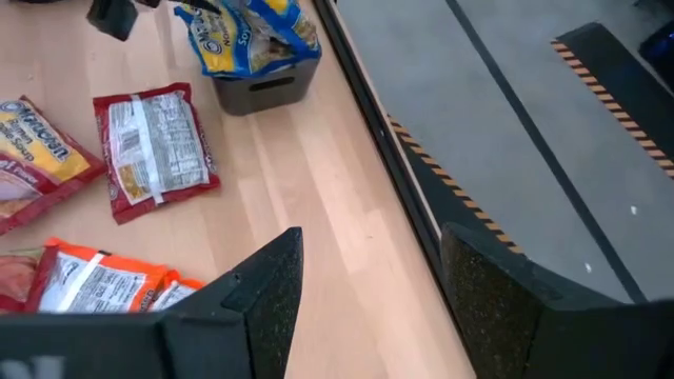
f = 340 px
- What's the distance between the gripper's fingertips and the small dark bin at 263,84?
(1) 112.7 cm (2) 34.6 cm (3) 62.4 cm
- (2) 34.6 cm
